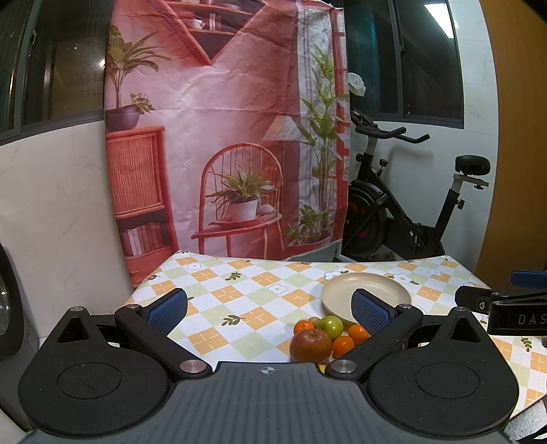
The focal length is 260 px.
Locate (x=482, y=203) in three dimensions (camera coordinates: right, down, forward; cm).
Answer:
(125.8, -15.9, 108.4)

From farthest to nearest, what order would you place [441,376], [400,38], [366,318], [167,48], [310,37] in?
[400,38]
[310,37]
[167,48]
[366,318]
[441,376]

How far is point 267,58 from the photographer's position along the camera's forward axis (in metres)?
0.945

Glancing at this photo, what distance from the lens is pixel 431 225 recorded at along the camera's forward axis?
4.588 ft

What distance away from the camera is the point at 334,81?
3.952 ft

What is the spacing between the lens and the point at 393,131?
1068mm

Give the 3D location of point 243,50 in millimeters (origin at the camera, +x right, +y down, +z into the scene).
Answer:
(-102, -757, 866)

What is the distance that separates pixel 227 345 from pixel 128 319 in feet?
1.170

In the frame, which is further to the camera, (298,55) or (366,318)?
(298,55)

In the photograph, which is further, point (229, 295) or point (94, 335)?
point (229, 295)

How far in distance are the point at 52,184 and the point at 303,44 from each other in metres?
1.374

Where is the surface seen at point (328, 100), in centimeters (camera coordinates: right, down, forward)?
(33.0, -70.7, 121.9)

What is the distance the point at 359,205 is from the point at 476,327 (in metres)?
1.562

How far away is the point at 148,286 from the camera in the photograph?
568mm

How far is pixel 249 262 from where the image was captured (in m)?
0.705

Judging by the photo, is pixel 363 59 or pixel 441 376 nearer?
pixel 441 376

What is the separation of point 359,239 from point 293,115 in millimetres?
912

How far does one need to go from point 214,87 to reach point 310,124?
537mm

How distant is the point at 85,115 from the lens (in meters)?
0.853

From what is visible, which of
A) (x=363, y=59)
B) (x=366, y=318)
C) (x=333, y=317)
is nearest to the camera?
(x=366, y=318)

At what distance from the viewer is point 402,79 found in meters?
1.391

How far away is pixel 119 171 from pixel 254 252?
70.8 cm

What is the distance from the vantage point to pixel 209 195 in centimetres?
99.4
